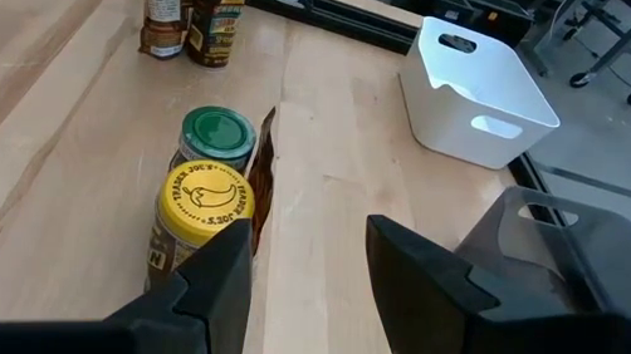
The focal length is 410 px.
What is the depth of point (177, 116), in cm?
39.3
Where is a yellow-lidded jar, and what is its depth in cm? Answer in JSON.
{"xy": [205, 198], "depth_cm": 20.1}
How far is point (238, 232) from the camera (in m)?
0.093
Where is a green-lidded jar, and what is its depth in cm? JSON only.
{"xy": [216, 138], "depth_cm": 23.5}
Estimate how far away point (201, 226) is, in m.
0.191
